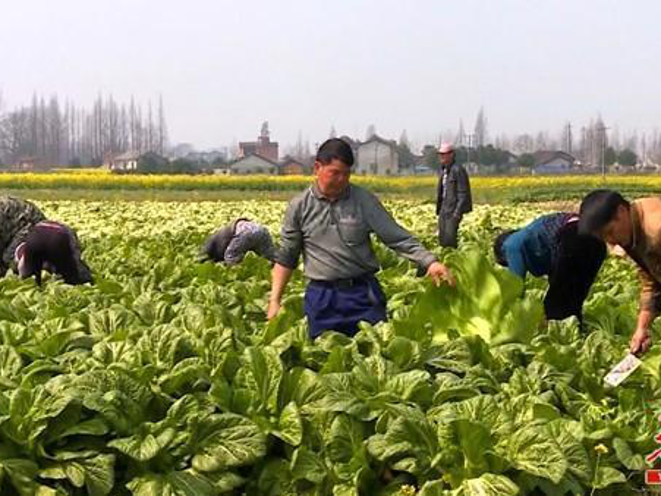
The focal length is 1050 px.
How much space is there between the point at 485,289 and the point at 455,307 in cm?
20

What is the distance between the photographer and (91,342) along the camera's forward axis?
5.23 m

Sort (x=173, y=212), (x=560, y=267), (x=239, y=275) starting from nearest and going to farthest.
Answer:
(x=560, y=267)
(x=239, y=275)
(x=173, y=212)

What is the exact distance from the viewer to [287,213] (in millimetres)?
5832

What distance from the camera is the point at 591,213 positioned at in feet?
13.8

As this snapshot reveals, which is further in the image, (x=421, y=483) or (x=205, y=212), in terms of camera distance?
(x=205, y=212)

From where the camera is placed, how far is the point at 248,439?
408cm

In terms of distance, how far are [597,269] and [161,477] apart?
329 centimetres

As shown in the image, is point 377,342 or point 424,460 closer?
point 424,460

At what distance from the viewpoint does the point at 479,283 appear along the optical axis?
18.2ft

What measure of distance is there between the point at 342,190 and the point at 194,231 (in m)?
11.7

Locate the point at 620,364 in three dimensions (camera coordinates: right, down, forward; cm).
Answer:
(129, 52, 465)

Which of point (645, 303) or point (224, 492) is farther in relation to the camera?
point (645, 303)

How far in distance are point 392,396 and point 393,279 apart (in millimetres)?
4233

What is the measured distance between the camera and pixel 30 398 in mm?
4053

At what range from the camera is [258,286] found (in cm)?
805

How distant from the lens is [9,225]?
8267 mm

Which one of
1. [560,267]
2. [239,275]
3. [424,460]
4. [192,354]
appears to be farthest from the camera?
[239,275]

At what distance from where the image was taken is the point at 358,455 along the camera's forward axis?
13.4 feet

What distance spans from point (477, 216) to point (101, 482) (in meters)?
17.5

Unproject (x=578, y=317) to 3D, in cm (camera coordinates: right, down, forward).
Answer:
(150, 42, 634)

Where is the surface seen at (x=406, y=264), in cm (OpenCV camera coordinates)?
(71, 16, 981)

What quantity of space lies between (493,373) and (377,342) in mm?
572
